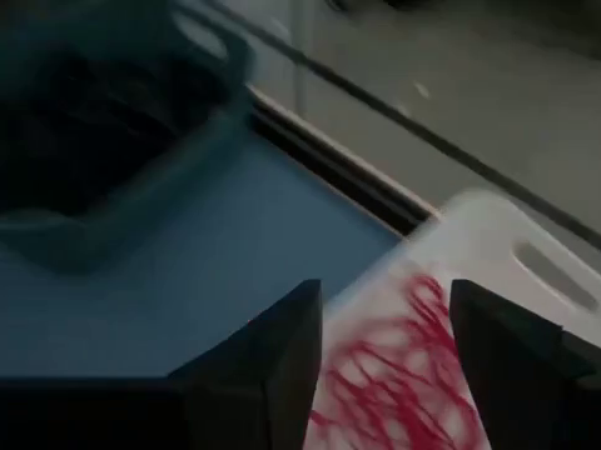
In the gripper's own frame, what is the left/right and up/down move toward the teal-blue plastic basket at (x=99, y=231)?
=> 0.157 m to the left and 0.029 m down.
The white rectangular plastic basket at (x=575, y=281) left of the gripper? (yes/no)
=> No.
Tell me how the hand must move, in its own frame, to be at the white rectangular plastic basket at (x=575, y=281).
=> 0.116 m to the right, 0.055 m down and 0.110 m forward.
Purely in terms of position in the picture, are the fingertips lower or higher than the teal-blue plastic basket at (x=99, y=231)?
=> Lower.
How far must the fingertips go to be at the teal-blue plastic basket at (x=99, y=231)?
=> 0.201 m.
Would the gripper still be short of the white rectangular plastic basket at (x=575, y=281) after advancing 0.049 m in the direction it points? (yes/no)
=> Yes.
